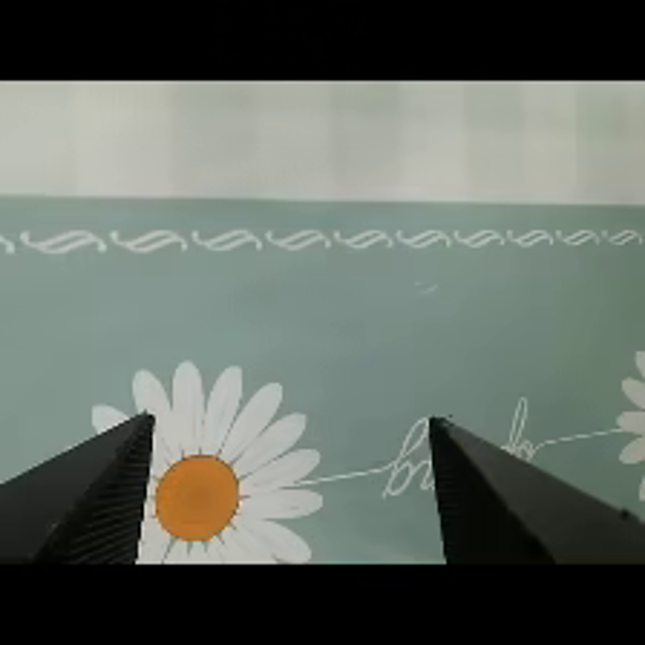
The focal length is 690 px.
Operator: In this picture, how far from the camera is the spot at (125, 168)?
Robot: 11.5 inches
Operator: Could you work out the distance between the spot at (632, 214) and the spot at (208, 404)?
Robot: 11.0 inches
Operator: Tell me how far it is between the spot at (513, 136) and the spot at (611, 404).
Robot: 6.5 inches
